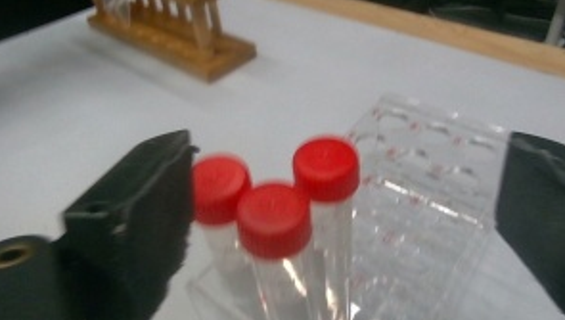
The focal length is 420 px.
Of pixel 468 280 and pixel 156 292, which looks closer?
pixel 156 292

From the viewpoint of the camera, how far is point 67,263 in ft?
0.22

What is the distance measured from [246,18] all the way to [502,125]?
33.3cm

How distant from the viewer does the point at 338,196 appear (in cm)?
12.5

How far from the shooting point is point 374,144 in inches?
8.50

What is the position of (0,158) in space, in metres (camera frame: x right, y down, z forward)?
(-0.230, -0.002, 0.352)

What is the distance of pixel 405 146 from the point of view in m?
0.21

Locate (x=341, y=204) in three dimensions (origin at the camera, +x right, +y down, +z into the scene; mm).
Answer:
(18, 13, 128)

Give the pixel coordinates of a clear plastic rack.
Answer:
[441, 171]

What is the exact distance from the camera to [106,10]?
0.51m

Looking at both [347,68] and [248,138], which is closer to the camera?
[248,138]

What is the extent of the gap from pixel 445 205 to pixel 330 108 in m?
0.19

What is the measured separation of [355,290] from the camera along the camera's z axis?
0.518 feet

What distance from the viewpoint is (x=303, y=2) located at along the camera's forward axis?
58.0 cm

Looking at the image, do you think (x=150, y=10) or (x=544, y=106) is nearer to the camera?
(x=544, y=106)

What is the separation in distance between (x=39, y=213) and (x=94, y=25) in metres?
0.31

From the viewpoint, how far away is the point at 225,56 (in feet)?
1.36

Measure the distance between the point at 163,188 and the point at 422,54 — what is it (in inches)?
15.29
